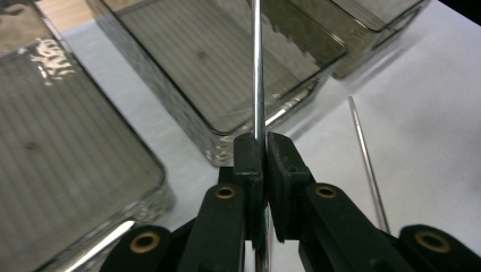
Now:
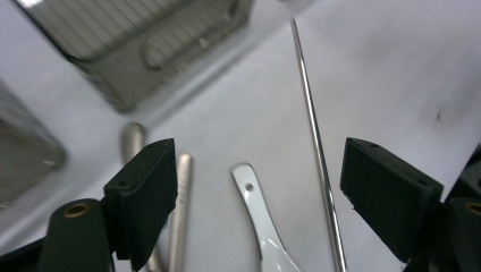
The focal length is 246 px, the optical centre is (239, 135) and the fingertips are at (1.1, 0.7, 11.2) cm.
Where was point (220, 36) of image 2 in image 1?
[295, 110]
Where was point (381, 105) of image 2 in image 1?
[433, 173]
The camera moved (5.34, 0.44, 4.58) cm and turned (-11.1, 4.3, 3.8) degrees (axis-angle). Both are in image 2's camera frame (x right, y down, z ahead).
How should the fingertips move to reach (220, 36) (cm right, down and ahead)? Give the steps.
Match in image 1: (295, 110)
Lens distortion: small
Corrected for the turn = (295, 110) rotated by (11.1, -4.3, -3.8) degrees = (274, 58)
Parallax in x = 274 - 220 = 54 px
Pixels from centre = 274 - 239 = 35 px
Depth = (focal length * move right - pixels from centre * move ahead) / parallax = (246 * 5.34 - 35 * 4.58) / 54 = (1313.64 - 160.3) / 54 = 1153.34 / 54 = 21.4 cm
Right of the camera = (x - centre x) * depth / focal length = (220 - 239) * 21.4 / 246 = -1.7 cm
Down from the camera = (y - centre y) * depth / focal length = (36 - 135) * 21.4 / 246 = -8.6 cm
Offset = (right, down, depth) - fingertips = (-1.7, -8.6, 21.4) - (1.1, 0.7, 11.2) = (-2.8, -9.3, 10.2) cm
Between the fingers? no
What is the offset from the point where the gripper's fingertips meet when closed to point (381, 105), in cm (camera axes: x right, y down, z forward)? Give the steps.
Match in image 1: (433, 173)
Lens distortion: small
Corrected for the turn = (433, 173) rotated by (11.1, -4.3, -3.8) degrees = (404, 113)
Parallax in x = 404 - 381 = 23 px
Pixels from centre = 404 - 239 = 165 px
Depth = (focal length * move right - pixels from centre * move ahead) / parallax = (246 * 5.34 - 165 * 4.58) / 23 = (1313.64 - 755.7) / 23 = 557.94 / 23 = 24.3 cm
Right of the camera ≈ 14.2 cm
Down from the camera ≈ -2.9 cm
Offset = (right, down, depth) - fingertips = (14.2, -2.9, 24.3) - (1.1, 0.7, 11.2) = (13.1, -3.6, 13.1) cm
Between the fingers? no
